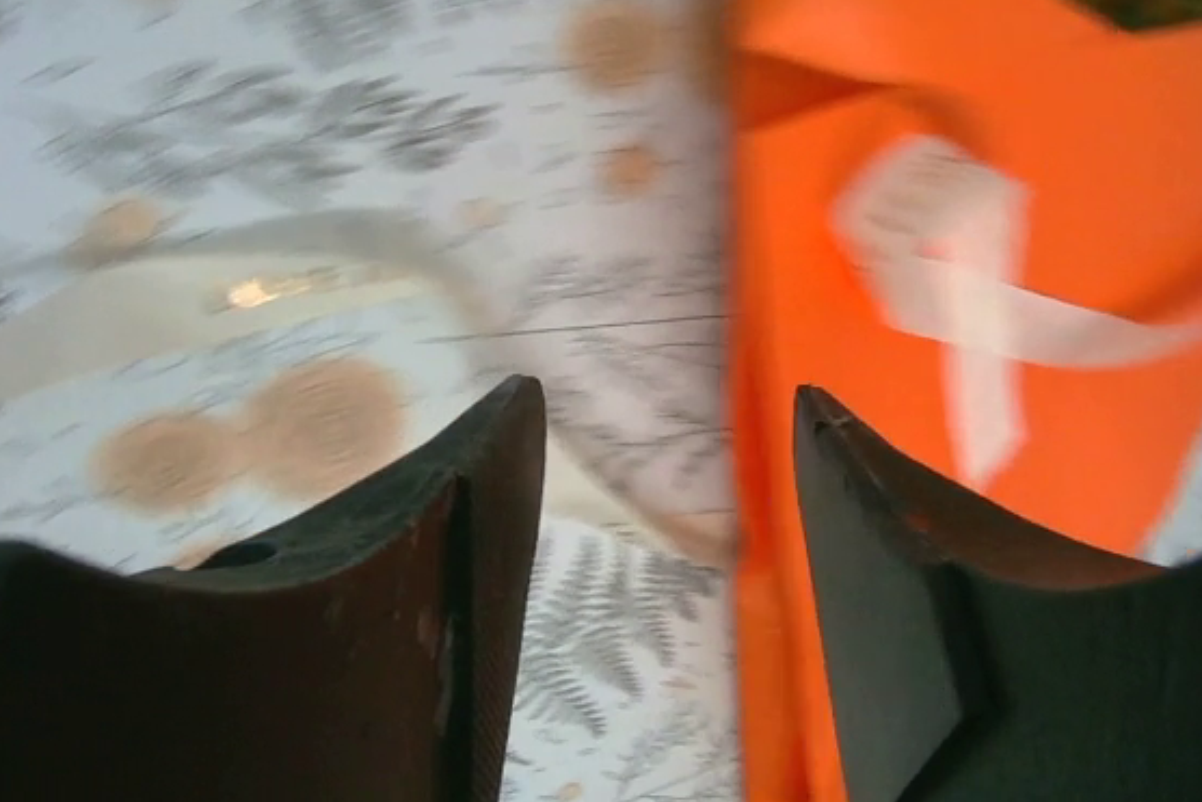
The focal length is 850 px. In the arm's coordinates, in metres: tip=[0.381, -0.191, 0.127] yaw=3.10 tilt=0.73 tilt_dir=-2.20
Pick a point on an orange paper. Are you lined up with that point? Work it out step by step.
Orange paper: at (1155, 148)
Spot straight below the gripper: (489, 253)
Error right in the image ≈ 0.215 m
Error up in the image ≈ 0.026 m
Image right, in the arm's axes = (cos(yaw), sin(yaw)) = (cos(3.10), sin(3.10)) = (-0.999, 0.042)
Image up, in the arm's axes = (-sin(yaw), cos(yaw)) = (-0.042, -0.999)
Move = error right · image right + error up · image up = 0.215 · (-0.999, 0.042) + 0.026 · (-0.042, -0.999) = (-0.216, -0.017) m
New position = tip + move = (0.381, -0.191) + (-0.216, -0.017) = (0.165, -0.208) m
Length of the move = √((-0.216)² + (-0.017)²) = 0.217 m
Lined up (within 0.02 m)? 0.217 ≥ 0.02, so no
